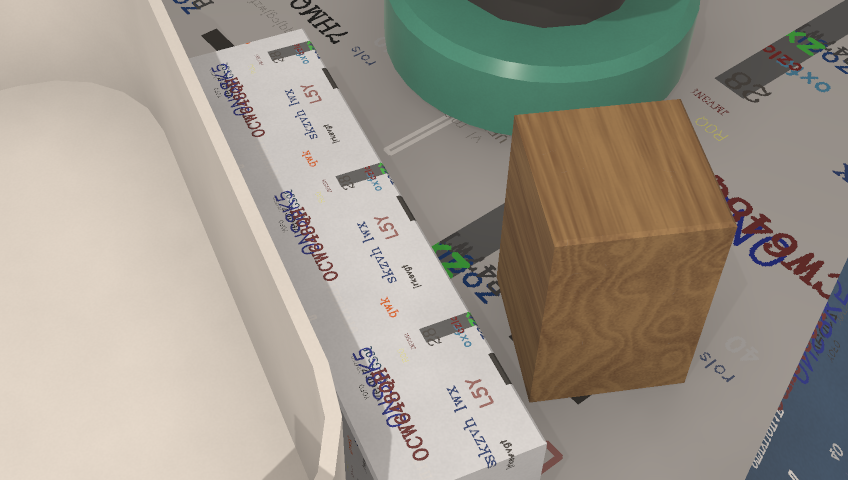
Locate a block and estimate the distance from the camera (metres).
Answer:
(609, 247), 0.305 metres

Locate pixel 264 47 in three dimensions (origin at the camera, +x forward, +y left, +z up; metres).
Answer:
(0.404, 0.055, 0.066)

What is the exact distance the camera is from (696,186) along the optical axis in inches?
12.40

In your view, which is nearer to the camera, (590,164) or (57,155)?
(590,164)

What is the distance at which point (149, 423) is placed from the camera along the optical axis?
1.140 ft

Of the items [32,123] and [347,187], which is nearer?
[347,187]

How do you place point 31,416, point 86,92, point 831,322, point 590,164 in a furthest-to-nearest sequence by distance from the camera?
point 86,92
point 31,416
point 590,164
point 831,322

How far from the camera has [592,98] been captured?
0.415m

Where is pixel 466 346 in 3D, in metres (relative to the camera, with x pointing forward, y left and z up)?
(0.324, -0.012, -0.029)

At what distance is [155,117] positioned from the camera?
1.412 feet

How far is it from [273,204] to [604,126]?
10.2 cm

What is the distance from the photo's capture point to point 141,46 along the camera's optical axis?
404 millimetres

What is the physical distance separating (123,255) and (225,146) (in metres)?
0.092

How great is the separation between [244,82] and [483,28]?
89mm

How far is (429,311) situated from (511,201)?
0.044 meters

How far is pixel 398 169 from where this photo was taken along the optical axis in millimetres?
422

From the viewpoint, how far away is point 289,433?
346 millimetres

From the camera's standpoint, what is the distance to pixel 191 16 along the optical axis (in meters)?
0.475
